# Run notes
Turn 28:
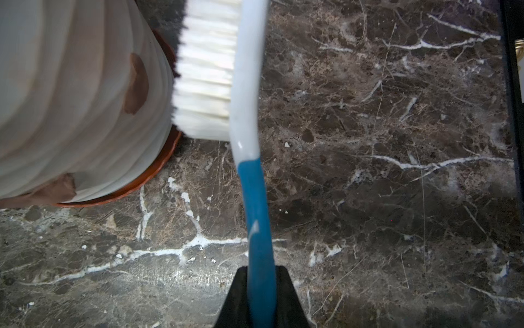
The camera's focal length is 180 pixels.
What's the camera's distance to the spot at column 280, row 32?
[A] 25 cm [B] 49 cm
[A] 25 cm

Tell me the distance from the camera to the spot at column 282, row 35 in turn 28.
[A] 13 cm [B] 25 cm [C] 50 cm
[B] 25 cm

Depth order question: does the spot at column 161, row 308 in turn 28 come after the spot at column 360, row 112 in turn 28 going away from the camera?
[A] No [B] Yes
[A] No

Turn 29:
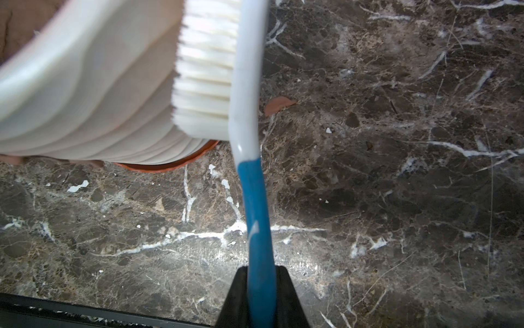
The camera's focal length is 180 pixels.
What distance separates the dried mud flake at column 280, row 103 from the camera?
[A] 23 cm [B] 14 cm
[A] 23 cm

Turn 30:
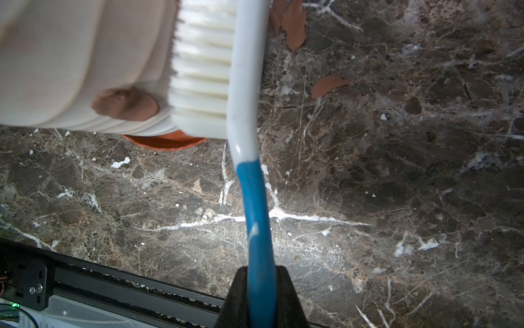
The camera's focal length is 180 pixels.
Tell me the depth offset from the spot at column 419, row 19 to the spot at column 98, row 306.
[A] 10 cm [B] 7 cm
[B] 7 cm

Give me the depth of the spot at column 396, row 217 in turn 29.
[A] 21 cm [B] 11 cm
[A] 21 cm

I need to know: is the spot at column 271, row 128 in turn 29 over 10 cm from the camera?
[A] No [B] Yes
[B] Yes

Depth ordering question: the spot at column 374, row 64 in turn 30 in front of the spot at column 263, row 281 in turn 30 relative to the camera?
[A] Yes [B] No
[B] No

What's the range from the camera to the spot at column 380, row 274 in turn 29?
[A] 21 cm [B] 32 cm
[A] 21 cm

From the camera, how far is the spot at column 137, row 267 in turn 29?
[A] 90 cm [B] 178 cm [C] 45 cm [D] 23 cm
[D] 23 cm

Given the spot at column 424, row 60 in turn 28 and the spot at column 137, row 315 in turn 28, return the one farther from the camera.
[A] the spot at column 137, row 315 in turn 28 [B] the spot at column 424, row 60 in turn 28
[B] the spot at column 424, row 60 in turn 28

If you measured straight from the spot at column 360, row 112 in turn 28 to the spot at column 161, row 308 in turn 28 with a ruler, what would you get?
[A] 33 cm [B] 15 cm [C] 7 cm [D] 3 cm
[A] 33 cm

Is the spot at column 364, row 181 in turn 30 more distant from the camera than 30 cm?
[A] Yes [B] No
[B] No

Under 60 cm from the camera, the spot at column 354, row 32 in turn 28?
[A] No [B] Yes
[B] Yes

